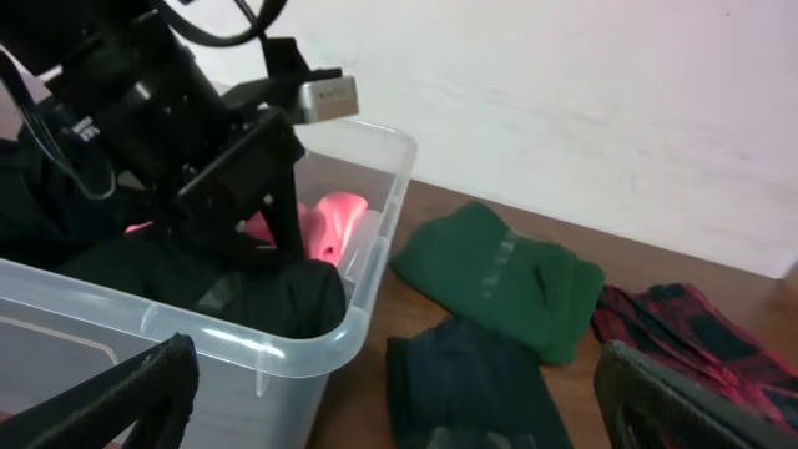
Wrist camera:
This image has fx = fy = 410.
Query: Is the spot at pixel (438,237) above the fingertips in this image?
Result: Yes.
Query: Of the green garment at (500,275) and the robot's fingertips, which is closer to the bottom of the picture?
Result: The robot's fingertips are nearer the bottom of the picture than the green garment at (500,275).
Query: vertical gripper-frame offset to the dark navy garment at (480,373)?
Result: 13.1 centimeters down in the tool frame.
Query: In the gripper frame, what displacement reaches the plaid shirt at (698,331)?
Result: Move 28.7 centimeters right, 18.1 centimeters down and 23.5 centimeters forward.
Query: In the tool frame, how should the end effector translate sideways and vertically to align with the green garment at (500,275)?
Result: Move 9.2 centimeters right and 12.1 centimeters down.
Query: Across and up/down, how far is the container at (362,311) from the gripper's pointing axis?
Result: The sideways and vertical offset from the gripper's axis to the container at (362,311) is 1.3 centimeters left and 2.7 centimeters down.
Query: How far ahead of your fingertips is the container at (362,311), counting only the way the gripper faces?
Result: 6.0 centimeters in the pointing direction.
